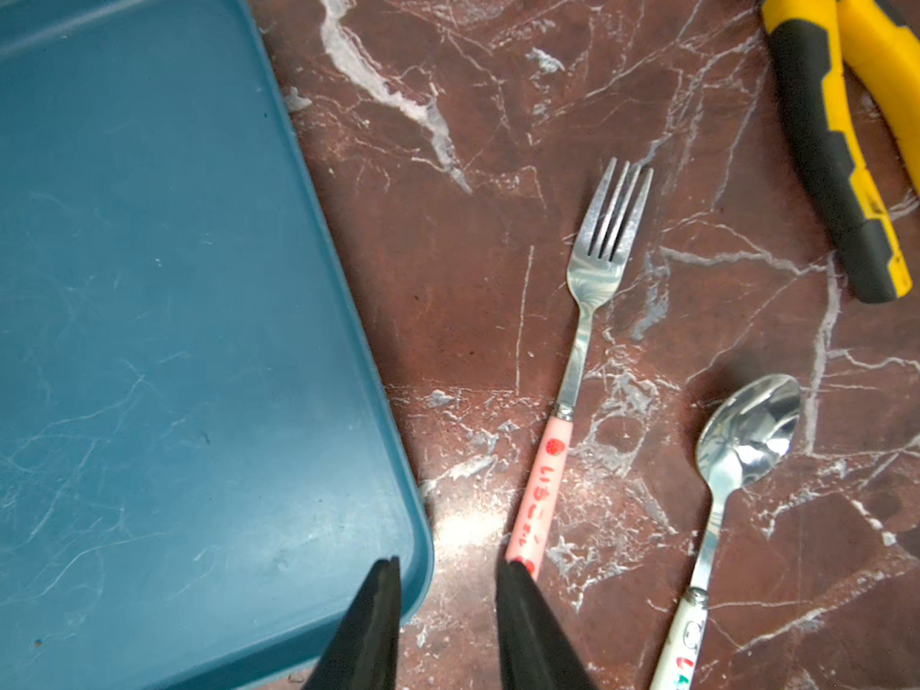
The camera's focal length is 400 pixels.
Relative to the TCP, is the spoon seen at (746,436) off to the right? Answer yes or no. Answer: Yes
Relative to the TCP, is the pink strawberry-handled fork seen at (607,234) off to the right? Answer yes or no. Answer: Yes
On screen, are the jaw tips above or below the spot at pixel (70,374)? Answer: Below
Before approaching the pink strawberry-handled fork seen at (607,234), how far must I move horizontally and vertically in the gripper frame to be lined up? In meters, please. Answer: 0.068 meters right; 0.053 meters up
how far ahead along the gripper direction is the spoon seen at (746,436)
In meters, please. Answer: 0.070 meters
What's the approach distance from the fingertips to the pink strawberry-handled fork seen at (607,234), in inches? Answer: 4.5 inches
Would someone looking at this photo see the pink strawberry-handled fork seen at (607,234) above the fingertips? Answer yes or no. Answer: Yes
